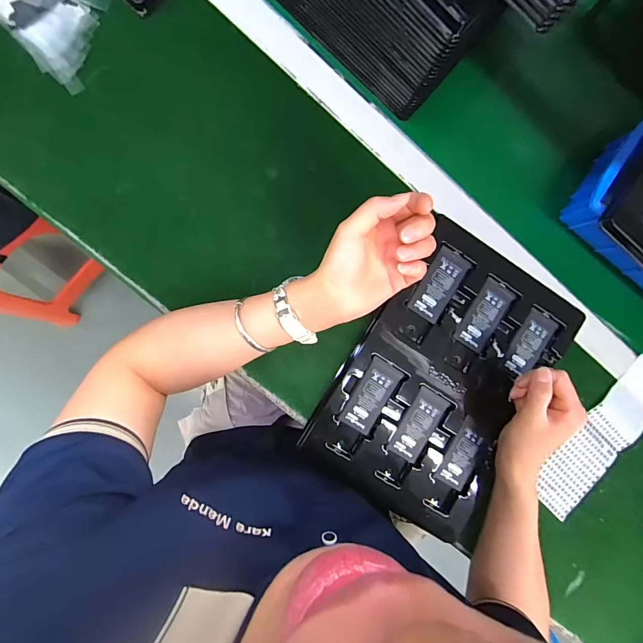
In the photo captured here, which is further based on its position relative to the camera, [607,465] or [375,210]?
[607,465]

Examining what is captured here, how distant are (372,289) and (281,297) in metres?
0.084

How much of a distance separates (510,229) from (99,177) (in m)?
0.613

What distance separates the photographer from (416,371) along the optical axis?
438 mm

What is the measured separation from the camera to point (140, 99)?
408 millimetres

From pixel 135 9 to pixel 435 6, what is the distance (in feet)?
1.040

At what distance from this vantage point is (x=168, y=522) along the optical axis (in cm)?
25.5

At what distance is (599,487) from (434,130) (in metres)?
0.579

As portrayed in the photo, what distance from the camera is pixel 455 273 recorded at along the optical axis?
1.453 ft

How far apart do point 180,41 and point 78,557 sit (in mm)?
493

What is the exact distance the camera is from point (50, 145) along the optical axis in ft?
1.276

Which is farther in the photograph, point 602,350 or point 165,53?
point 602,350

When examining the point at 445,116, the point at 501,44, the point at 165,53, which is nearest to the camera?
the point at 165,53

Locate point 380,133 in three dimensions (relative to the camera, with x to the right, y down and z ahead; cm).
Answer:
(7.0, -22.3, 43.5)

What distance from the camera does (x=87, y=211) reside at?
15.76 inches

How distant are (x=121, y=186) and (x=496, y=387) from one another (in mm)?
503

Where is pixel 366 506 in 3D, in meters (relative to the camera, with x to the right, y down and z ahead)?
(0.044, 0.182, 0.362)

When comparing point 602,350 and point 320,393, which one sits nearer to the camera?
point 320,393

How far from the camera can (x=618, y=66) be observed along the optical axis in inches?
21.43

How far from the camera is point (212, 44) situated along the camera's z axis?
1.365ft

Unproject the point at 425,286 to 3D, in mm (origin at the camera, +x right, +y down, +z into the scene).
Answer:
(124, -42, 440)

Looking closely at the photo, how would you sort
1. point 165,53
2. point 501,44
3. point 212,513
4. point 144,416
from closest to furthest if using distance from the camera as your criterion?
point 212,513
point 144,416
point 165,53
point 501,44

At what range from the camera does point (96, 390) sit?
1.120ft
